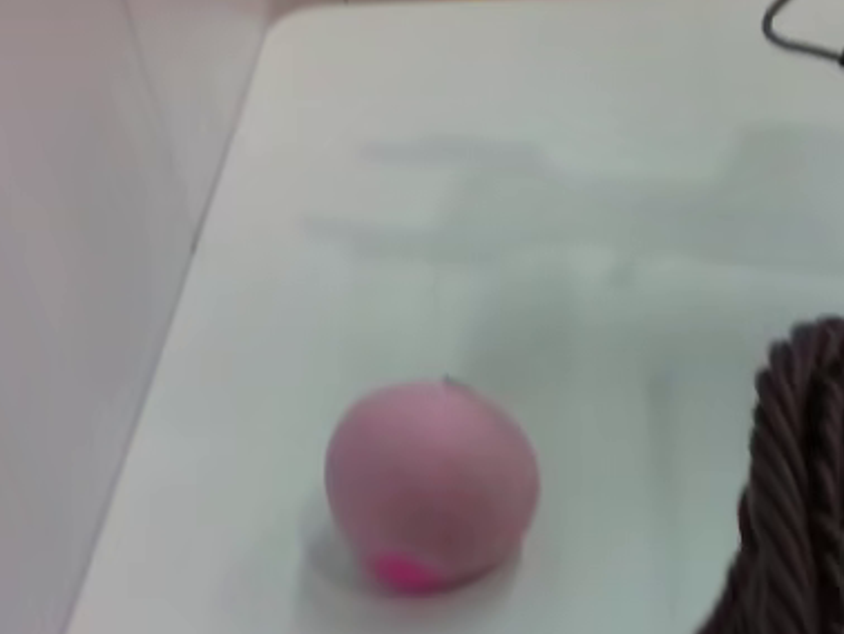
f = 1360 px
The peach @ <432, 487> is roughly 74 mm across.
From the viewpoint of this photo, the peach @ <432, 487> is 457 mm away.
